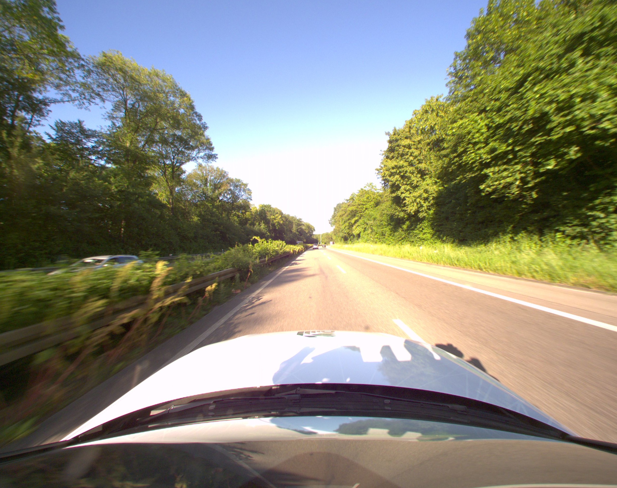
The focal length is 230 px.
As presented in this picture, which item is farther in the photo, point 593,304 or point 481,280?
point 481,280

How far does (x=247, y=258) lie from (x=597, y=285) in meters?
11.7

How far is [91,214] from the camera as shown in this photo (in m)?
18.1

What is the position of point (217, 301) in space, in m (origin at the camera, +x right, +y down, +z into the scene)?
(-2.57, 1.57, 6.24)

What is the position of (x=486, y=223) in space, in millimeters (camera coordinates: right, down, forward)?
(12588, -1385, 16755)

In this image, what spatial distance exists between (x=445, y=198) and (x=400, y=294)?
19.2 m

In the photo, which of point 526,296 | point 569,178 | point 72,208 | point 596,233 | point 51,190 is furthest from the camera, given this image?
point 72,208

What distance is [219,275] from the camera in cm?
714

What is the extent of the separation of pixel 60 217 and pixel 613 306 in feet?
92.5

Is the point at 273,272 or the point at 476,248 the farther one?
the point at 476,248

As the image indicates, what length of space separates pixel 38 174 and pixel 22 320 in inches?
769

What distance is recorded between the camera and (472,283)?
8.51 meters

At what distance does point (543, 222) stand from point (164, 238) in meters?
35.8

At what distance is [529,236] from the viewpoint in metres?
13.2

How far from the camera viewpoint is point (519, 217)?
14.0 meters

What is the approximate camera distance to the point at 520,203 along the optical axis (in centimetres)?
1325

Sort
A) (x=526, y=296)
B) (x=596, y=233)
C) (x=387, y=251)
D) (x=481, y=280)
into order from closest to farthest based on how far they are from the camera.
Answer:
(x=526, y=296)
(x=481, y=280)
(x=596, y=233)
(x=387, y=251)

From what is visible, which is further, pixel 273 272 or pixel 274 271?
pixel 274 271

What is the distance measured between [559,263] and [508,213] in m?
6.99

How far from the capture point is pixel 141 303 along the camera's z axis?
3.52 metres

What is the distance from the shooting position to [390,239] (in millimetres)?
36474

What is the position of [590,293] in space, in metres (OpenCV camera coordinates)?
(7.92, 1.42, 6.58)

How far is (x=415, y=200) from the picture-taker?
2432 centimetres
